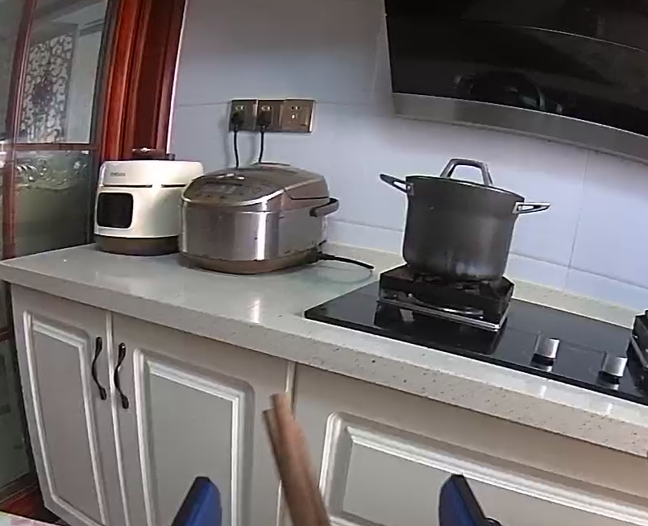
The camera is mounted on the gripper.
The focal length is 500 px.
The distance from the camera to point column 185, row 417 comes out to 80.3 cm.
The distance from the camera to point column 624, row 209 is 96.8 cm.
The distance between the lens and point column 499, row 461 is 57.9 cm.
Going straight from point column 499, row 461 to point column 109, row 225 covers 96.4 cm.
The distance between the lens and point column 174, row 283 is 87.8 cm.
In this image, the depth of point column 133, row 438 is roughly 87.6 cm.
Point column 168, row 428 has a depth from the camera of 82.8 cm.
